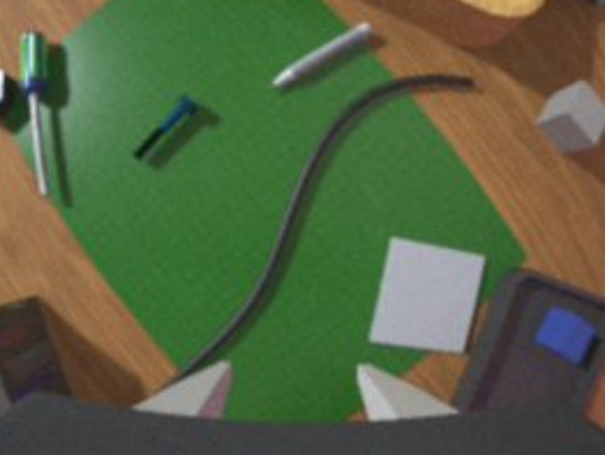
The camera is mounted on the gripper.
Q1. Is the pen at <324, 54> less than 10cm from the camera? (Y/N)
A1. N.

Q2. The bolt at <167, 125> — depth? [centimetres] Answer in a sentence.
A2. Seen from the camera, the bolt at <167, 125> lies at a depth of 23.9cm.

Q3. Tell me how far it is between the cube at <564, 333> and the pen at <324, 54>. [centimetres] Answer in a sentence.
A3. The real-world distance between the cube at <564, 333> and the pen at <324, 54> is approximately 26.2cm.

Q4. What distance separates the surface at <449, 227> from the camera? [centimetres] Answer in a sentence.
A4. The depth of the surface at <449, 227> is 25.9cm.

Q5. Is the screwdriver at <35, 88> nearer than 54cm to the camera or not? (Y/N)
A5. Y.

